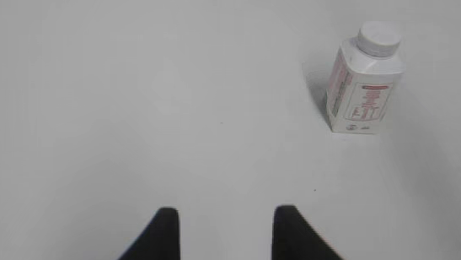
Query: For a two-finger grasp, how wide is the cap?
A) 0.073 m B) 0.016 m C) 0.158 m D) 0.034 m
Result: D
Query: Camera-to-cap range?
A) 0.360 m B) 0.509 m
Result: A
